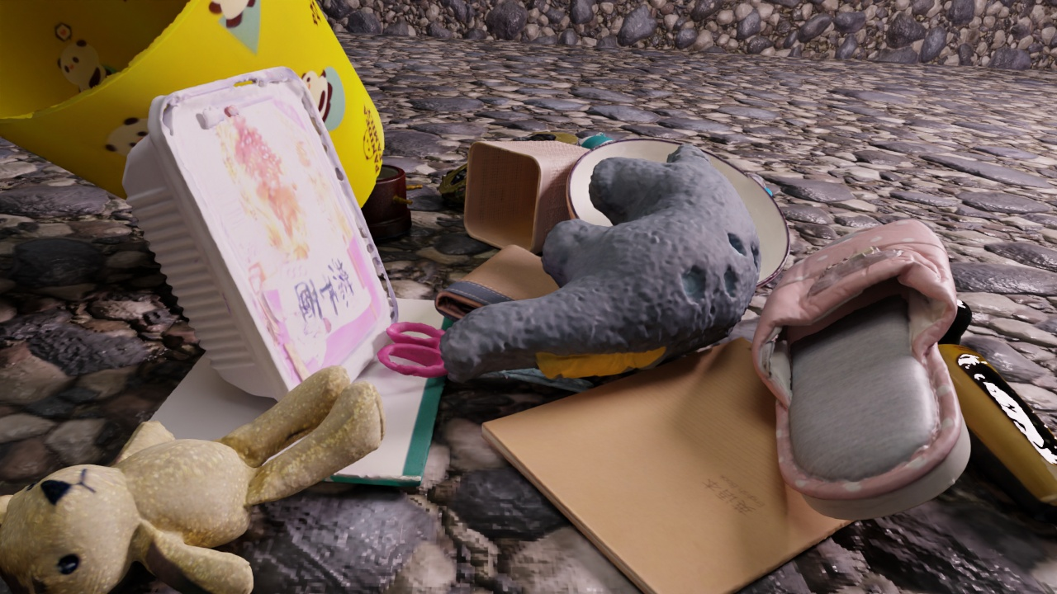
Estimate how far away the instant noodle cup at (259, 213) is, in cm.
42.1
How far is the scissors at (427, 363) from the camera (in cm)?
45.3
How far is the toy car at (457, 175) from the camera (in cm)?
79.8
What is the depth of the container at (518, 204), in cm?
70.2
